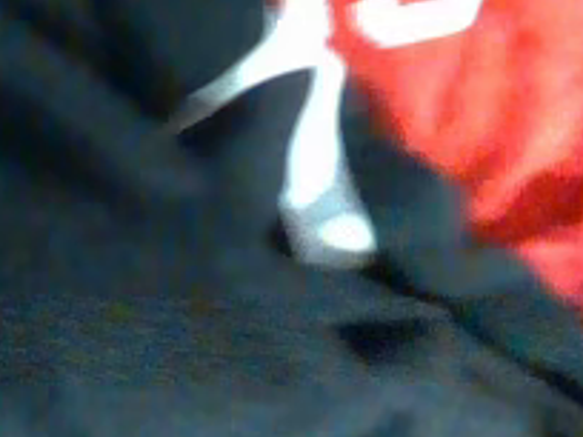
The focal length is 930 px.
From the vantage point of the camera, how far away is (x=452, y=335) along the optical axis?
0.173 metres

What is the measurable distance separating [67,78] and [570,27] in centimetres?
11.9

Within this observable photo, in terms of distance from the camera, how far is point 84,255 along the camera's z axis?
0.133 meters

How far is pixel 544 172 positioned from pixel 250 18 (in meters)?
0.084

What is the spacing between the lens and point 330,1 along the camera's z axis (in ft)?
0.642

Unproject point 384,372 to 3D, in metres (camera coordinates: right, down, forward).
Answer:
(0.014, 0.025, 0.156)

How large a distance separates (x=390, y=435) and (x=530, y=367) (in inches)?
1.92

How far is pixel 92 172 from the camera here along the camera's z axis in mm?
138

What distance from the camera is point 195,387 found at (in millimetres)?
133

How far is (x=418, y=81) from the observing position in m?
0.200

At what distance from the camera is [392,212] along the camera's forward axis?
184 mm

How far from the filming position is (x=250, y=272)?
14.4 cm

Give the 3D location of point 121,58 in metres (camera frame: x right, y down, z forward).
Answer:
(-0.027, -0.026, 0.145)

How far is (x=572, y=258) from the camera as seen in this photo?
20.5cm

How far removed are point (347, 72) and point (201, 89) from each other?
1.99 inches

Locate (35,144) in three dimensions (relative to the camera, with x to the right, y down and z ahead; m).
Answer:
(-0.039, -0.011, 0.136)
